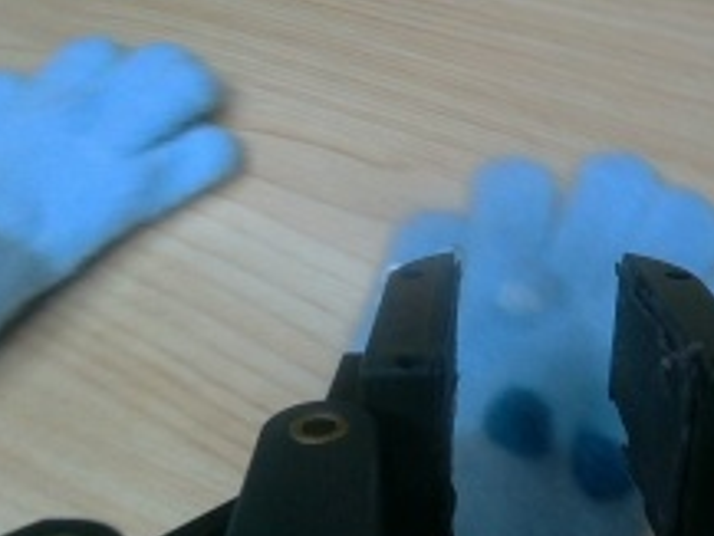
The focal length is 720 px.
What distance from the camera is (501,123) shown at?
0.610 ft

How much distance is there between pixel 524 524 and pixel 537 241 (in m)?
0.063

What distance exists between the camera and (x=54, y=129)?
20.2 cm

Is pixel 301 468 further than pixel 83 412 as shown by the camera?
No

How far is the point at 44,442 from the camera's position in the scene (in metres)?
0.169

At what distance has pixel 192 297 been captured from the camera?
0.180 metres

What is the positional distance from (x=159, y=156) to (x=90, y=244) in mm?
28

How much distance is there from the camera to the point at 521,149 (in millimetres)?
181

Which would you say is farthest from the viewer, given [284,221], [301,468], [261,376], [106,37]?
[106,37]

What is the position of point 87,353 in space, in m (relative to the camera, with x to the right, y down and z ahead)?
(-0.062, 0.020, 0.178)

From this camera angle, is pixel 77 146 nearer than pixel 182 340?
No

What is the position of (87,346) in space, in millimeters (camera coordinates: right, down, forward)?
(-62, 19, 179)

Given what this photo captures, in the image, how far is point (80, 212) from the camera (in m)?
0.185

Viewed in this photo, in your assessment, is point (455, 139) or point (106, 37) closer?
point (455, 139)

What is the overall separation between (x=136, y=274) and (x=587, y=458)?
120 mm

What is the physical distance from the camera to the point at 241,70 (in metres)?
0.215

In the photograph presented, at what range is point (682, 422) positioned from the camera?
71 millimetres

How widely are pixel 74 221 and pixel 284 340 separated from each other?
0.060 m

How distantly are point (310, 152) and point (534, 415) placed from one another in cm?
9.9

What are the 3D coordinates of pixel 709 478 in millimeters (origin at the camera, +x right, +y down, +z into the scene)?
(37, 22, 69)

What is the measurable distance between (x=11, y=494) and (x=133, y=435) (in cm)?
2.8

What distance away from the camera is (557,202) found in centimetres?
16.1

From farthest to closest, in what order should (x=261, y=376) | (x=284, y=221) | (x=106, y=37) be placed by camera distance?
1. (x=106, y=37)
2. (x=284, y=221)
3. (x=261, y=376)
